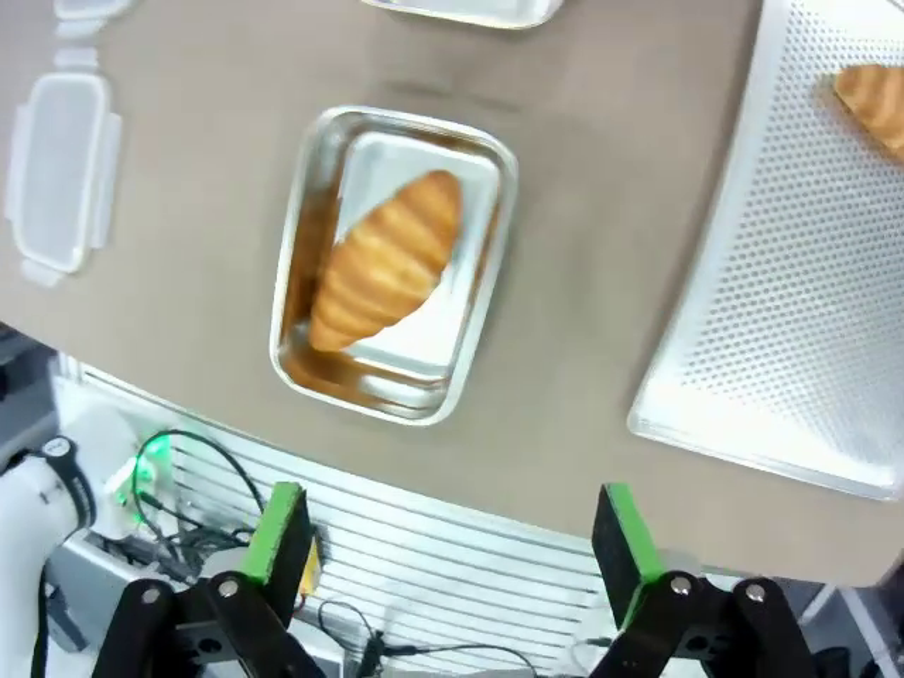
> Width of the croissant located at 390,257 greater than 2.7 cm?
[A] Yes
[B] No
A
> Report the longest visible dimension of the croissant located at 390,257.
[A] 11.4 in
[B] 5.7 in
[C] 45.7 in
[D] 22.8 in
B
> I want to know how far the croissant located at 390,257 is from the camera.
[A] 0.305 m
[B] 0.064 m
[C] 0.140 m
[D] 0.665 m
A
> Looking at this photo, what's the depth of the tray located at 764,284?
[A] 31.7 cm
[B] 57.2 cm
A
